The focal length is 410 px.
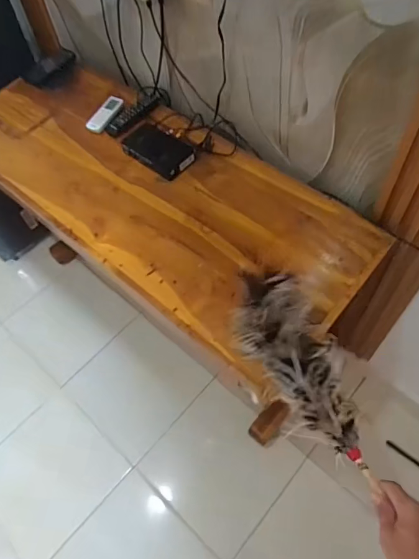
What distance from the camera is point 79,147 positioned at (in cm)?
110.4

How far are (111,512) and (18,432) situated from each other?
18.15 inches

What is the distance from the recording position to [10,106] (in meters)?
1.24

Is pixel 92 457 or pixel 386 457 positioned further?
pixel 92 457

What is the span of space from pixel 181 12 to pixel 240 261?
58.8 cm

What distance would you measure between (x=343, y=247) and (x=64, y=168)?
0.72 meters

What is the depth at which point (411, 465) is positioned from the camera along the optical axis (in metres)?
1.30

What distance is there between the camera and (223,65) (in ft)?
3.10

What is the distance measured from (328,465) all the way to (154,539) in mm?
624

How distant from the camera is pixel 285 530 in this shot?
124.3cm

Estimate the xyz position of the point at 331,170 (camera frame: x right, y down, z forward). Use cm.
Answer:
(28.4, -25.3, 95.4)

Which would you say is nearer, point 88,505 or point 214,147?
point 214,147

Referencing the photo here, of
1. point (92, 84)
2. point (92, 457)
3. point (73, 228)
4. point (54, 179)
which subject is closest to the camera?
point (73, 228)

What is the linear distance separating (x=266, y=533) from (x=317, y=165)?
109.5cm

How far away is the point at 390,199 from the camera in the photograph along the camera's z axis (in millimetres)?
855

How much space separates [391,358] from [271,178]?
0.80 meters

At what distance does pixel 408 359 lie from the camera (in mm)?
1354

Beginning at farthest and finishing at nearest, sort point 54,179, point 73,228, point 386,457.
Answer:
point 386,457
point 54,179
point 73,228

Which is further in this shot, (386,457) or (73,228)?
(386,457)

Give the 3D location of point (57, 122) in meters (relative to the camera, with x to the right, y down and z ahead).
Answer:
(-0.432, -0.446, 1.164)

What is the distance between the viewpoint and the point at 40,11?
1327mm

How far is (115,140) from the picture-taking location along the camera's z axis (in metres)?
1.07

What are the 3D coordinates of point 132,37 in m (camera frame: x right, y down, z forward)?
(-0.208, -0.649, 1.098)
